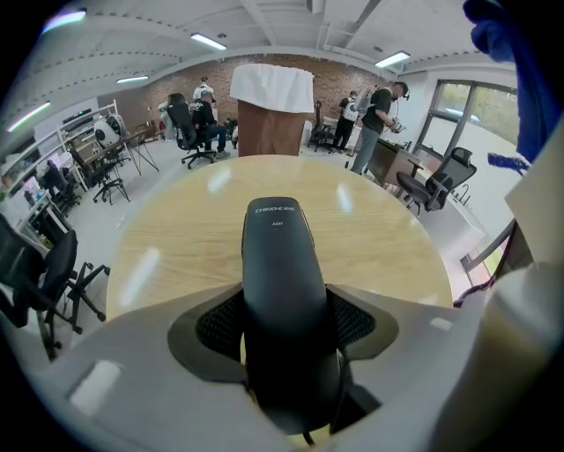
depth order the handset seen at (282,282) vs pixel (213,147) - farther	pixel (213,147)
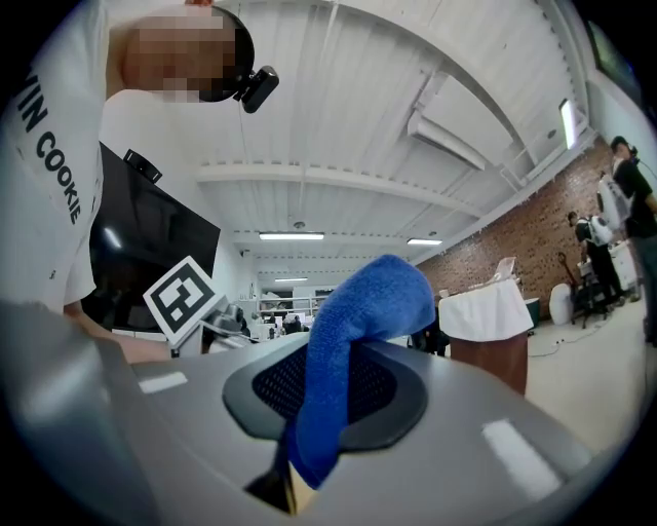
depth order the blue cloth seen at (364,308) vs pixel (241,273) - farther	pixel (241,273)
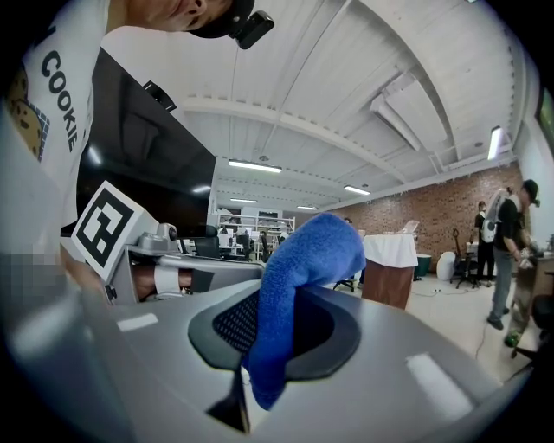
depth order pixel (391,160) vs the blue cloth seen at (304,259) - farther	pixel (391,160)
